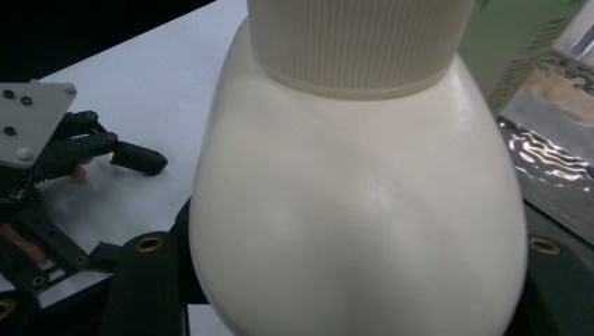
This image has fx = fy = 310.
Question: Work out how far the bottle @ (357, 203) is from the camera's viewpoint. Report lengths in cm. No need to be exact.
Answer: about 6 cm

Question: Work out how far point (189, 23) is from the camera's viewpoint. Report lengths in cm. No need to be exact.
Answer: about 41 cm

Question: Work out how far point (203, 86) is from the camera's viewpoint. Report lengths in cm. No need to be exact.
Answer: about 34 cm

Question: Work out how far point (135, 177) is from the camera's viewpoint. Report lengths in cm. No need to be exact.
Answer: about 28 cm

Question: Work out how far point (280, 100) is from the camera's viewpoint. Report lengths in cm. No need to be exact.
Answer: about 7 cm

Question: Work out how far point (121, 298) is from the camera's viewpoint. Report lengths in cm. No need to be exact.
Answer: about 6 cm

